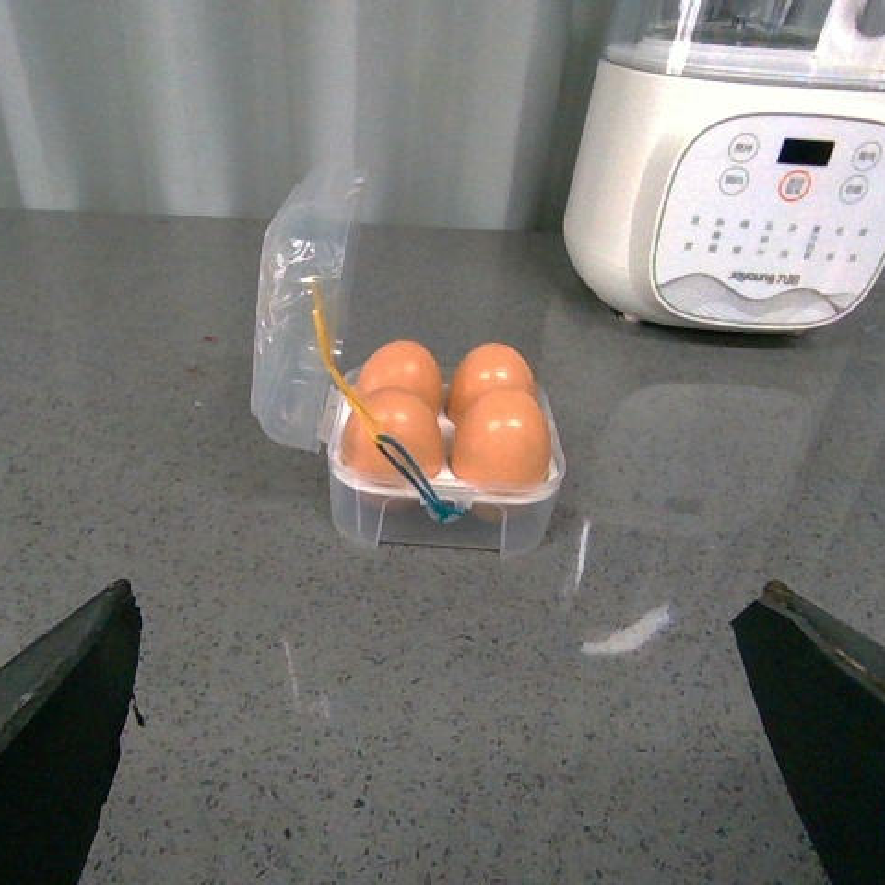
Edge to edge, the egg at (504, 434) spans 39 millimeters.
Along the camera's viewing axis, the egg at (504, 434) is 292 millimeters out.
